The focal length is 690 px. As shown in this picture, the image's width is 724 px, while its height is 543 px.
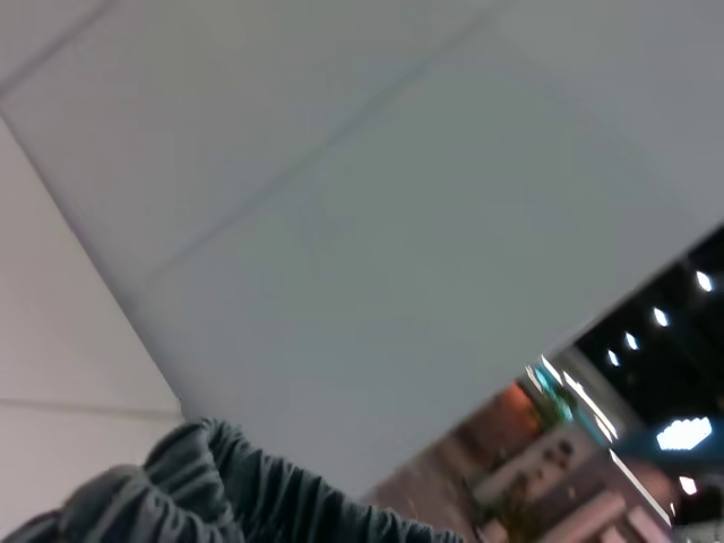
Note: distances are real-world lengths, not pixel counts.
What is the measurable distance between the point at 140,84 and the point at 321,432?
52.3 centimetres

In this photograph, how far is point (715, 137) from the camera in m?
0.772

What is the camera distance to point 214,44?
0.922 metres

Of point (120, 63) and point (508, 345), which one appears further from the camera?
point (120, 63)

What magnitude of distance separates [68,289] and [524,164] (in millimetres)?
534

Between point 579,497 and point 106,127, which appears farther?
point 579,497

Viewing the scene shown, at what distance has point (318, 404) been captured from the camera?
788mm

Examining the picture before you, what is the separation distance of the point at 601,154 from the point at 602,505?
15.526 ft

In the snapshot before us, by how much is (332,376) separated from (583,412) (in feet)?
15.509

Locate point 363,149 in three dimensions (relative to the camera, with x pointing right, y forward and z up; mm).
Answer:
(11, 847, 154)

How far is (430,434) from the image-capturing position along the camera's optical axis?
29.90 inches

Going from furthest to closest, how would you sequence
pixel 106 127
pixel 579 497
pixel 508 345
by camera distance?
pixel 579 497
pixel 106 127
pixel 508 345

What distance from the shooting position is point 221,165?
88.0cm

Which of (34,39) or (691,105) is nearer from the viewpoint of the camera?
(691,105)

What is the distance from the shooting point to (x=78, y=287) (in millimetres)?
795

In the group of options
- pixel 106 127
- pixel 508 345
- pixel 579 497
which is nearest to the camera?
pixel 508 345

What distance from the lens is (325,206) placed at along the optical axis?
0.840 metres

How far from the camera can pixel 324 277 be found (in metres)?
0.820

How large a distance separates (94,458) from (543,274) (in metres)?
0.494

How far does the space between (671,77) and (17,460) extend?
76.1 cm

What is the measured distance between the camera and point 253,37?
91.2 centimetres

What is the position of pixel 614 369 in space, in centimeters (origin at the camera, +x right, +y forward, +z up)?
(192.1, 512.5, -70.1)

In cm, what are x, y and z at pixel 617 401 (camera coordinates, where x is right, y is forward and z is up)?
(192.1, 508.6, -92.7)
